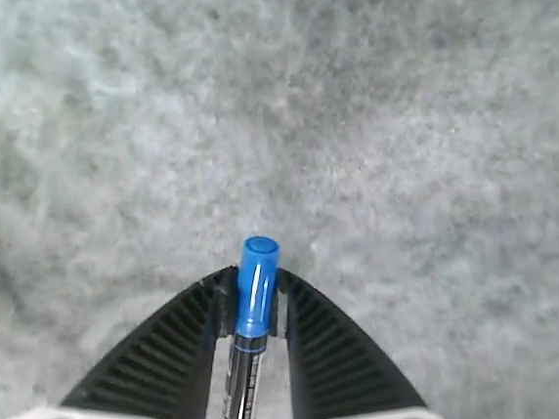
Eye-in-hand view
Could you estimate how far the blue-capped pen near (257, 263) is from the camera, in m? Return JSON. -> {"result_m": 0.123}
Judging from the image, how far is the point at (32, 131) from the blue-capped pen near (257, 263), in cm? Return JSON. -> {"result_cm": 9.4}
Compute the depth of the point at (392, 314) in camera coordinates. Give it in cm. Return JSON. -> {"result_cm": 18.1}
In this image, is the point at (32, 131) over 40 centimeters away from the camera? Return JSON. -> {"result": false}
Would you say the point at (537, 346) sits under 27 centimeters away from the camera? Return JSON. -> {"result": true}
